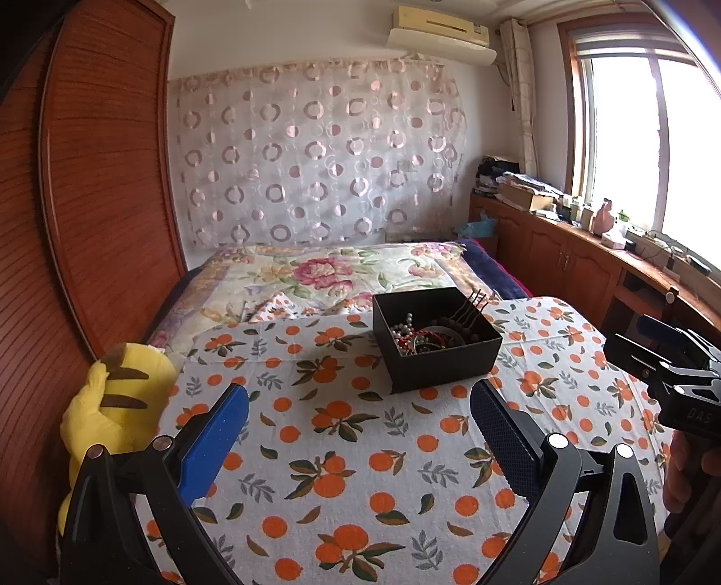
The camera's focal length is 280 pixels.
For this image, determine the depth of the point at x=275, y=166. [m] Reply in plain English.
1.81 meters.

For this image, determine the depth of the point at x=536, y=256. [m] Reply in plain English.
1.49 meters.

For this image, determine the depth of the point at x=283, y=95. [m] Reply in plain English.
1.53 meters.

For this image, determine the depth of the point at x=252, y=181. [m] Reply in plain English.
1.82 meters.

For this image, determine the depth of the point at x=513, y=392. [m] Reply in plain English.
0.29 meters.

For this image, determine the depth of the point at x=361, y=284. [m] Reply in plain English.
1.12 meters.

